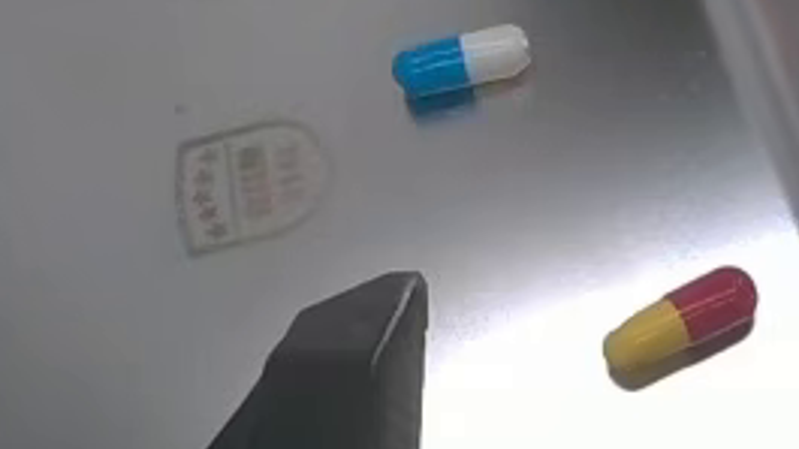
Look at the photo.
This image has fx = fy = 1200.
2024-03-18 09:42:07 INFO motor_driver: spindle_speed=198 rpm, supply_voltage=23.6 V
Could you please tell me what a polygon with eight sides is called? An octagon
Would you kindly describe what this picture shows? Two two-tone capsules, one blue and white and the other red and yellow, lie on a shiny grey surface with a faint shield-shaped mark, and a dark gripper finger reaches in from the bottom.
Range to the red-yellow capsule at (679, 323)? 14.4 cm.
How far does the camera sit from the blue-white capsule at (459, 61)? Roughly 16.8 cm.
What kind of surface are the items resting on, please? A smooth, shiny grey surface
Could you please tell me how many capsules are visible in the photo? There are two capsules in the photo.
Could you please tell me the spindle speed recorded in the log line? 198 rpm
